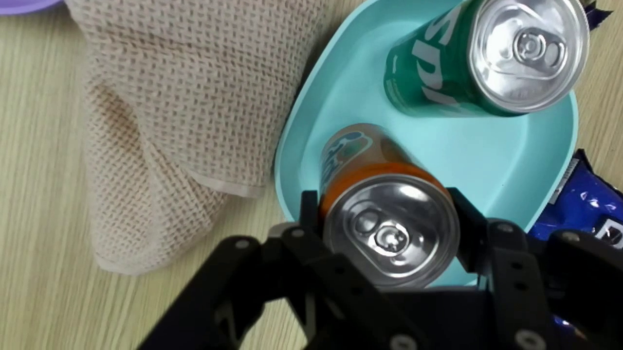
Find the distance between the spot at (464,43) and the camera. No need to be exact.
Approximately 14cm
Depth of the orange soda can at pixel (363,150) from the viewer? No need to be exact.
Approximately 17cm
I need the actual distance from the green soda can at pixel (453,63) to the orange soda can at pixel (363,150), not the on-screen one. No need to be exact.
Approximately 5cm
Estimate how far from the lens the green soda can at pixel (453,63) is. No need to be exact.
Approximately 15cm
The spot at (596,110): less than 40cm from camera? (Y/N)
Y
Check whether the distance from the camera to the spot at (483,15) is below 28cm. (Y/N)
Y
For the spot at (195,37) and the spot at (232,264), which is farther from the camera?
The spot at (195,37)
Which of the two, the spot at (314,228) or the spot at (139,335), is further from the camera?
The spot at (139,335)
